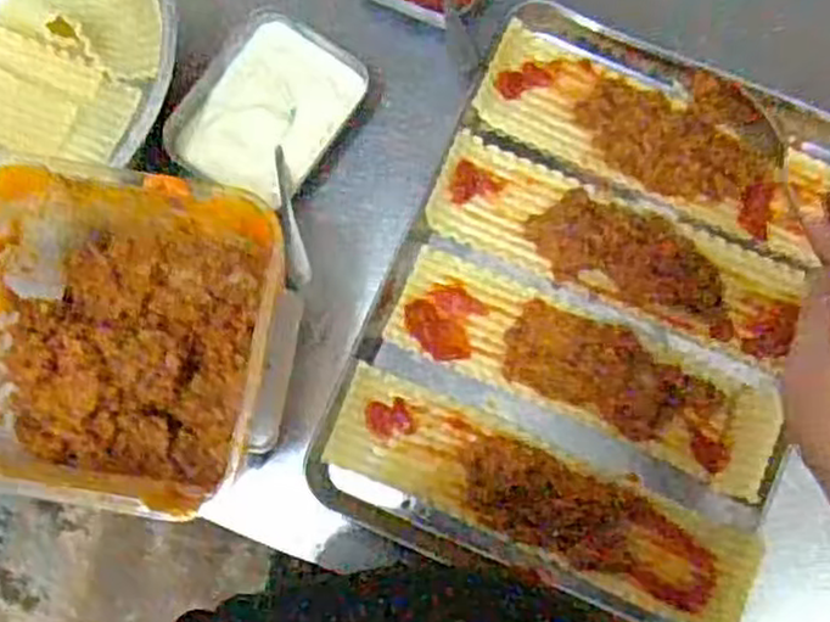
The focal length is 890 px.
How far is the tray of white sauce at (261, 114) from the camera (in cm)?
66.3
